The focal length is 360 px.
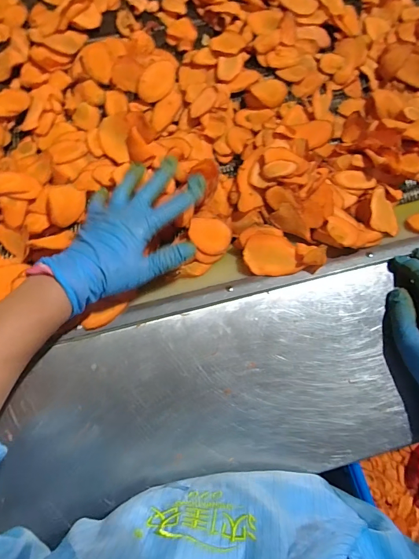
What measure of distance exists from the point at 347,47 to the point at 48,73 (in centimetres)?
41.1

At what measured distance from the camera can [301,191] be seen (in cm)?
42.0

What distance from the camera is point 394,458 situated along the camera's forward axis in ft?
3.674

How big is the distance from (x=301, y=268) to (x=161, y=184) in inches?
7.02

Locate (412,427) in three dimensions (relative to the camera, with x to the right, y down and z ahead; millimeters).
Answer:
(203, 148, 366)

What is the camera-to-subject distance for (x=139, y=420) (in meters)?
0.354

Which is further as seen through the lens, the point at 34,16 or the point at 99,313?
the point at 34,16

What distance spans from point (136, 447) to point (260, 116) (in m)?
0.422

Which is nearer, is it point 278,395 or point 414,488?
point 278,395

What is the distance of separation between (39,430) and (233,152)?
1.276 ft

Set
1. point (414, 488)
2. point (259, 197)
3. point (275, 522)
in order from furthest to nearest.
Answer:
point (414, 488) → point (259, 197) → point (275, 522)

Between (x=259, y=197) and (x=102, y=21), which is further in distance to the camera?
(x=102, y=21)

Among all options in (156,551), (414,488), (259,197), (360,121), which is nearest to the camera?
(156,551)

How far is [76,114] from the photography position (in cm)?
48.0

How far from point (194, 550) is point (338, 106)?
536 millimetres

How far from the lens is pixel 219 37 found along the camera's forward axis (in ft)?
1.689

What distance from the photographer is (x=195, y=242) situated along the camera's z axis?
0.410 metres

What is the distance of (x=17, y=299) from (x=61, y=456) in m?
0.157

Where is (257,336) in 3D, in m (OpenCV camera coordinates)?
(0.050, 0.059, 0.378)

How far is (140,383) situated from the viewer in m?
0.361

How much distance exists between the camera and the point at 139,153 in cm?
45.0

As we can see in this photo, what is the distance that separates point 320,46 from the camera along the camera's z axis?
51.6cm

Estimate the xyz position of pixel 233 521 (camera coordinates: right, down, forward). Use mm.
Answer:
(16, 161, 241)
